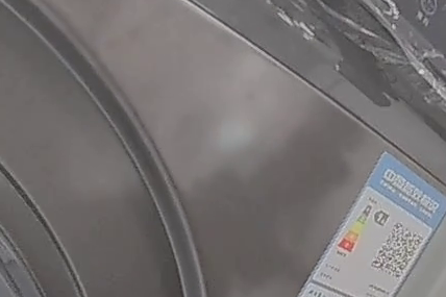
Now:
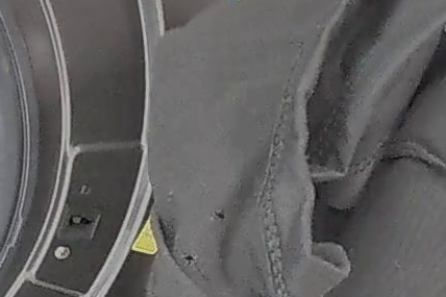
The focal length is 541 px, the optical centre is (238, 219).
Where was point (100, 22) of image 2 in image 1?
out of view
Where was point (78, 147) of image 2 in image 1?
out of view
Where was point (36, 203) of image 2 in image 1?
out of view
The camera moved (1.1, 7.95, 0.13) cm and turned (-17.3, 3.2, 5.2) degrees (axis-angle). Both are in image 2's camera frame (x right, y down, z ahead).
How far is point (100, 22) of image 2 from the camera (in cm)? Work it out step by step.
In image 1: out of view, so can't triangulate
Depth ~ 24.5 cm
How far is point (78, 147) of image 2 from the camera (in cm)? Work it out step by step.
In image 1: out of view, so can't triangulate
Depth ~ 28.0 cm
